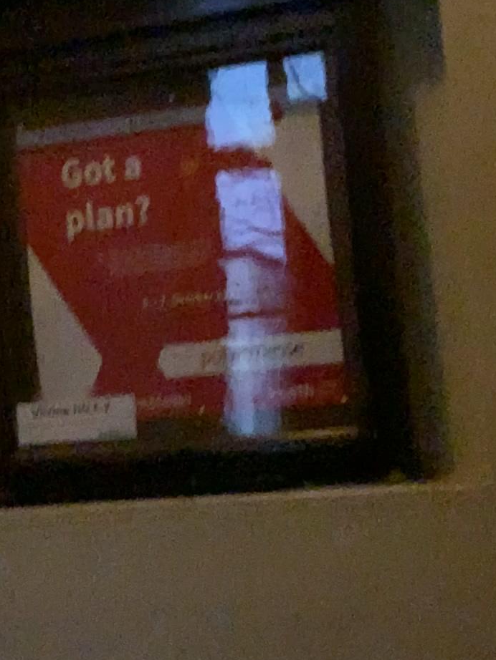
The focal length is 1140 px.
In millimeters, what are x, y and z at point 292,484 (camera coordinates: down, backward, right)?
(282, -2103, 80)

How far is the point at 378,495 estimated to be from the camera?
6.79 ft

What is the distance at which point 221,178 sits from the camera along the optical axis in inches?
87.3

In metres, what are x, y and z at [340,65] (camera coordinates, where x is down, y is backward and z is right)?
(-0.51, -2.16, 0.18)

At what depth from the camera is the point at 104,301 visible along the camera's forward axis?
89.9 inches

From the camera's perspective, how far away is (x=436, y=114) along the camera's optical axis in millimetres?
2044

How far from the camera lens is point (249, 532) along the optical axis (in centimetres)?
212

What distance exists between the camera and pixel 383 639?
6.81 ft

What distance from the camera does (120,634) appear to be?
219cm

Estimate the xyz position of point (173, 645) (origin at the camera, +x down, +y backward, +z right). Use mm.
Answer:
(593, -2163, -140)

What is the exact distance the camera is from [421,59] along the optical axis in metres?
2.15

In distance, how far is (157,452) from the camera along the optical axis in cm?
220
